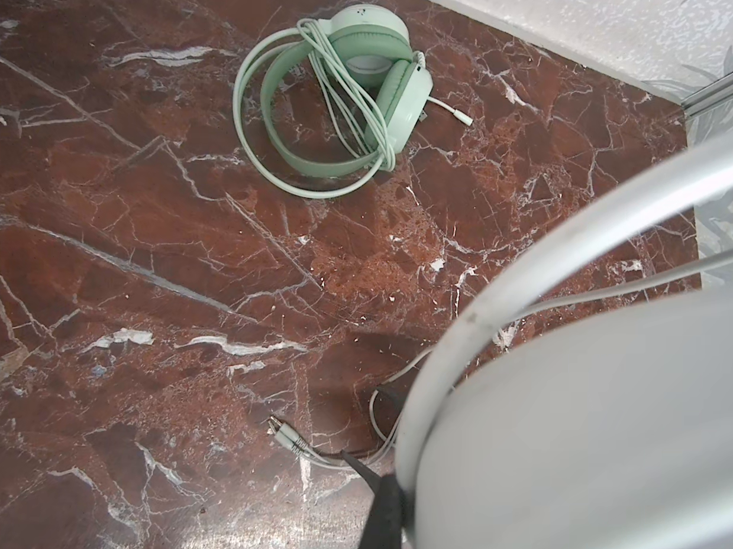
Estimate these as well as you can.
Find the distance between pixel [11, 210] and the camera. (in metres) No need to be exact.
0.40 metres.
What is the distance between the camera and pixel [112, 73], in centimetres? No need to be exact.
44 centimetres.
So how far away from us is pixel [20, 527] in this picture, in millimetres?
367 millimetres.
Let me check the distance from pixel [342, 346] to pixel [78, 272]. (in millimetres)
257 millimetres.
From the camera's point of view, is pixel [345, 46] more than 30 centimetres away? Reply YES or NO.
YES.
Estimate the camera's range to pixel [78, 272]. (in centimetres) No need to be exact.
40 centimetres.
